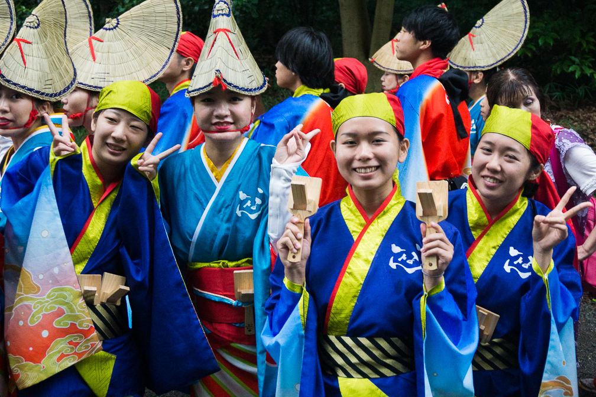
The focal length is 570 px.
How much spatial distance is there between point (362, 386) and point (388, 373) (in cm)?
12

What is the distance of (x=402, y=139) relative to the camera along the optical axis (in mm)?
2572

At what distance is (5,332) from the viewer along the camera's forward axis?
2.63 meters

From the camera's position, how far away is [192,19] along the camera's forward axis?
9570 millimetres

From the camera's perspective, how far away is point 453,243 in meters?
2.35

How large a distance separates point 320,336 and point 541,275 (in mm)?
987

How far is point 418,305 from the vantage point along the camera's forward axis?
2.24 metres

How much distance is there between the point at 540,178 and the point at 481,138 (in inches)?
20.6

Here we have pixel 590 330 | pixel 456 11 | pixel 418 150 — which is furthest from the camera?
pixel 456 11

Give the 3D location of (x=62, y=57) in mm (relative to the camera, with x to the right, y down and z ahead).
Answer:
(-1216, -729, 2924)

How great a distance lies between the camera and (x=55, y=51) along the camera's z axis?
9.53ft

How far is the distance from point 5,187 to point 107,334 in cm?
89

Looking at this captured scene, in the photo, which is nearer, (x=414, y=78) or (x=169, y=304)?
(x=169, y=304)

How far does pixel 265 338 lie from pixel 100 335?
0.90 m

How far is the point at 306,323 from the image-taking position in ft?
7.61

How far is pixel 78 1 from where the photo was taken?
11.2 ft

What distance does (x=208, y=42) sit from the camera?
9.46 feet

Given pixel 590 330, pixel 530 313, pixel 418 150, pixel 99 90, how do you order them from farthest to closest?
pixel 590 330 > pixel 418 150 > pixel 99 90 > pixel 530 313

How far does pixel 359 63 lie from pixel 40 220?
3745mm

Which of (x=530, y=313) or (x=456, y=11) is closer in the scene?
(x=530, y=313)

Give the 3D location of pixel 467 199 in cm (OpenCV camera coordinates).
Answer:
(83, 0, 276)

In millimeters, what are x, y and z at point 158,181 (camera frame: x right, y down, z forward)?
(-716, -90, 2906)

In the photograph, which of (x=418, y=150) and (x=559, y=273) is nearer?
(x=559, y=273)
